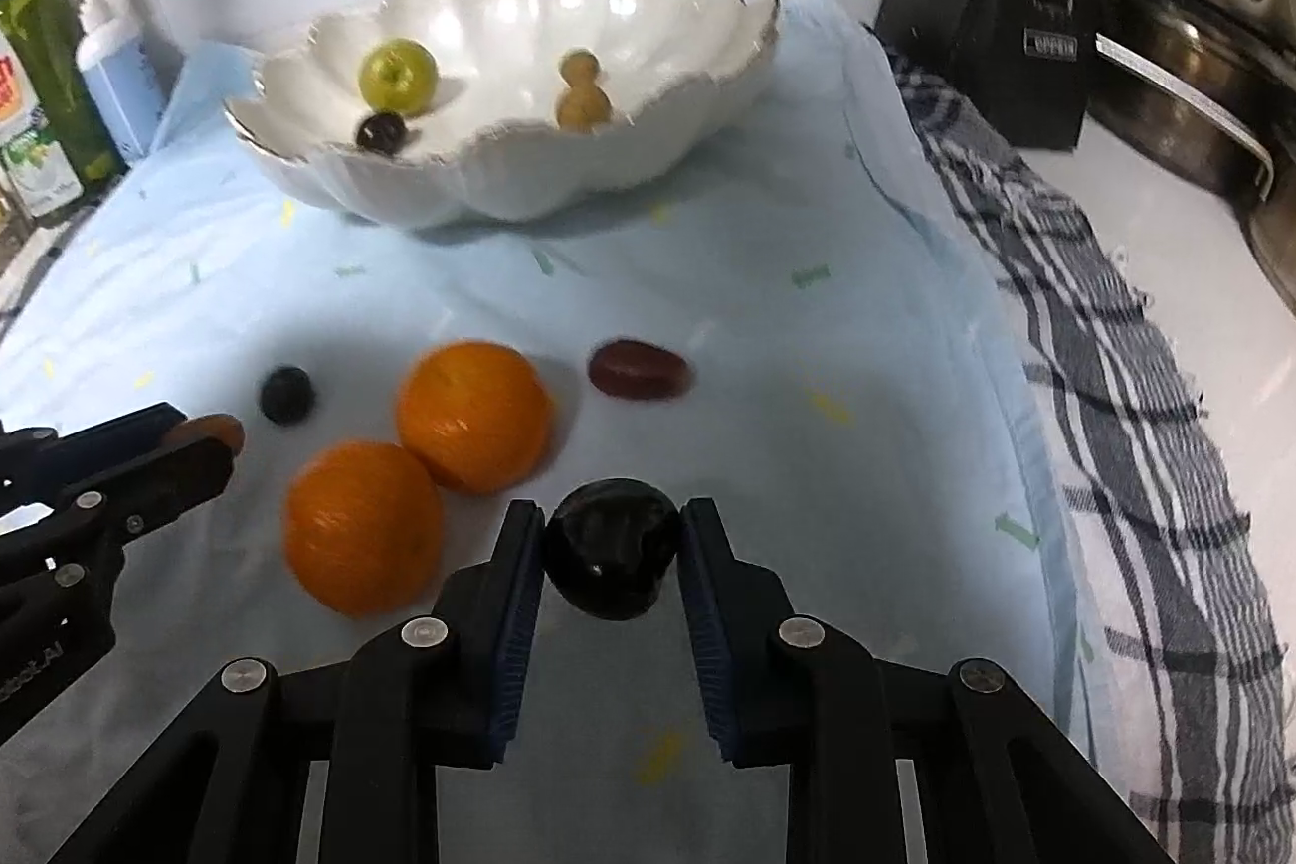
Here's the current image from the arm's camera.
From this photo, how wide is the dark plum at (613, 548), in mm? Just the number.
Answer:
25
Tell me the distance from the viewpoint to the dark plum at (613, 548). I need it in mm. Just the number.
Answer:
109
